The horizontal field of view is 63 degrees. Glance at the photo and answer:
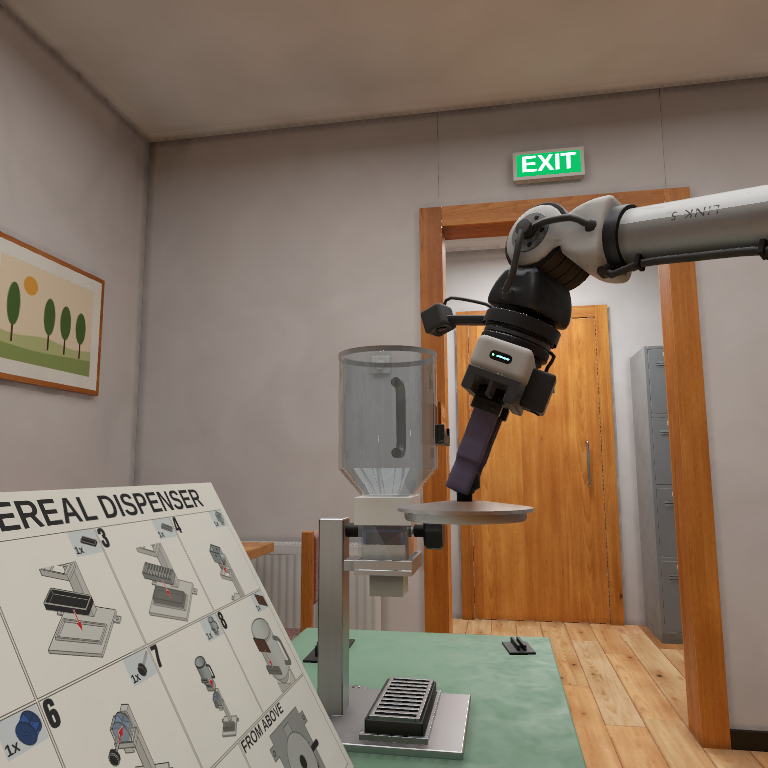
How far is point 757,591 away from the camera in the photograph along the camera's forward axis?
2.40 meters

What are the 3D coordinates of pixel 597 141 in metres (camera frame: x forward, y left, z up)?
(2.739, -0.928, 1.055)

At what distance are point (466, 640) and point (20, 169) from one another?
7.412ft

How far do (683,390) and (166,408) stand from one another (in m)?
2.26

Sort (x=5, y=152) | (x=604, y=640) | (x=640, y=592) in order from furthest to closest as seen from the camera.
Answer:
(x=640, y=592) → (x=604, y=640) → (x=5, y=152)

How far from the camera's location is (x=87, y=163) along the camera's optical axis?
2.66 meters

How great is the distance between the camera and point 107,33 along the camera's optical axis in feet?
7.76

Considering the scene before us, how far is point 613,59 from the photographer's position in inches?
99.65

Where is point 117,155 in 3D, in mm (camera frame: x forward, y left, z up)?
(2875, 1217, 1043)

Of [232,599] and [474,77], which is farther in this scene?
[474,77]

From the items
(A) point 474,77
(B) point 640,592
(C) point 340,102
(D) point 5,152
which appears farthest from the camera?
(B) point 640,592

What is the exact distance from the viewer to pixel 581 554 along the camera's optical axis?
429.3 centimetres

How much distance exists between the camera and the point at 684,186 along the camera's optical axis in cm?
264.6

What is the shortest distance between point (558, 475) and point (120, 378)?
2.93m

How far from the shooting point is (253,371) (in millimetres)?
2888

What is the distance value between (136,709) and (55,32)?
271.7 centimetres

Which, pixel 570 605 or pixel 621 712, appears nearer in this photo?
pixel 621 712

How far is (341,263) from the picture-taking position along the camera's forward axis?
287.9 cm

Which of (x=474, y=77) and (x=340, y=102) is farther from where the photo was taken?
(x=340, y=102)

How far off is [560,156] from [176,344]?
1933 millimetres

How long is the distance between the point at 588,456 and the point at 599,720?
1990 mm

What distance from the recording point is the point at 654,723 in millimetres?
2577

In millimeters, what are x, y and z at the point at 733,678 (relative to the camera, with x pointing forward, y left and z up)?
(2375, -1318, -1111)
